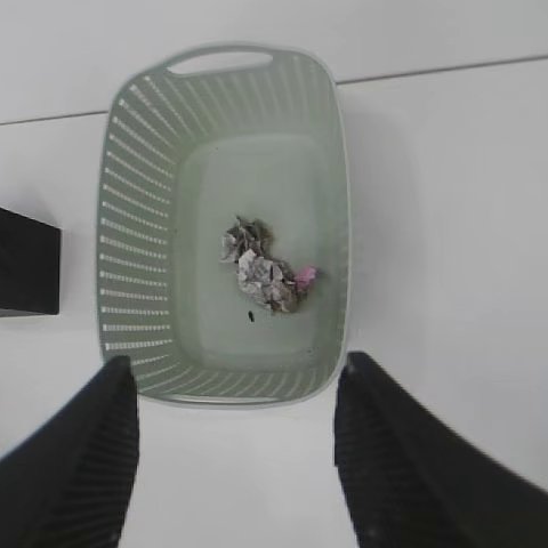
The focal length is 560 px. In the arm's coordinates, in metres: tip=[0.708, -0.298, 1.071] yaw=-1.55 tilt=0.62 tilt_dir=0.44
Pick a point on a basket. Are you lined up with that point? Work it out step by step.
Basket: pixel (207, 147)
Spot straight below the gripper: (333, 340)
Offset right in the image ~ -0.098 m
Offset up in the image ~ 0.147 m
Image right, in the arm's axes = (cos(yaw), sin(yaw)) = (cos(-1.55), sin(-1.55)) = (0.021, -1.000)
Image up, in the arm's axes = (-sin(yaw), cos(yaw)) = (1.000, 0.021)
Move = offset right * image right + offset up * image up = -0.098 * (0.021, -1.000) + 0.147 * (1.000, 0.021) = (0.145, 0.101) m
New position = tip + move = (0.708, -0.298) + (0.145, 0.101) = (0.853, -0.197) m
Distance to move = sqrt(0.145**2 + 0.101**2) = 0.177 m
Lined up (within 0.02 m)? 0.177 >= 0.02, so no
